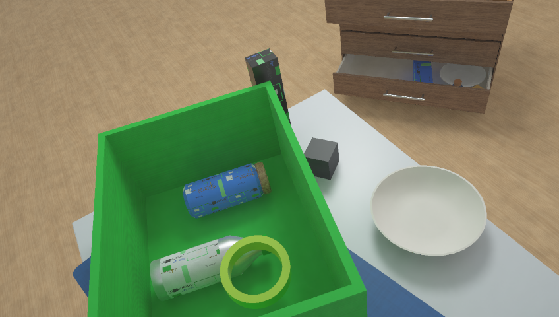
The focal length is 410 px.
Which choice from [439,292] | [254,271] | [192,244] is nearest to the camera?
[439,292]

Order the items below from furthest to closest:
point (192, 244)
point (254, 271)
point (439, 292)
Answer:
point (192, 244), point (254, 271), point (439, 292)

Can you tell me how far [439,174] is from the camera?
0.689m

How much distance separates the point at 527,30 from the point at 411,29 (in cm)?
93.5

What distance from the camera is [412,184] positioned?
0.701 metres

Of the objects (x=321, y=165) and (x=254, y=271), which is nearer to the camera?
(x=254, y=271)

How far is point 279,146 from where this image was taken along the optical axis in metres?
0.801

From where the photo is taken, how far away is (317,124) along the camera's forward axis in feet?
2.829

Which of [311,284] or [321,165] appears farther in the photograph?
[321,165]

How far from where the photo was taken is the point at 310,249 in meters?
0.659

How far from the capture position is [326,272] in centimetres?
62.9

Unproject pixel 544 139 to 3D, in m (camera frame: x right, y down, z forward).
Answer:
(1.069, -0.076, 1.658)

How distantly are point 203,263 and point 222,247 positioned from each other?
0.036m

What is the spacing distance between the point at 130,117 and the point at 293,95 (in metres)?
0.895

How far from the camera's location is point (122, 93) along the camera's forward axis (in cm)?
240.0

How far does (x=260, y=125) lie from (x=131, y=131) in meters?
0.222

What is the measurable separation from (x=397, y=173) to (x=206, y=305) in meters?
0.376

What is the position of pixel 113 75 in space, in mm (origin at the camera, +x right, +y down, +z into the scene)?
(-1032, -513, 2553)

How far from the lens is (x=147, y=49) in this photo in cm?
270.6

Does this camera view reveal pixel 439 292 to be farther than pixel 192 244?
No

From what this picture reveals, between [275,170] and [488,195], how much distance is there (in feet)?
3.555

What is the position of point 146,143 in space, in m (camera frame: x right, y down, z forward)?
(-0.229, -0.026, 0.709)

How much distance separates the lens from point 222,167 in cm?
79.7
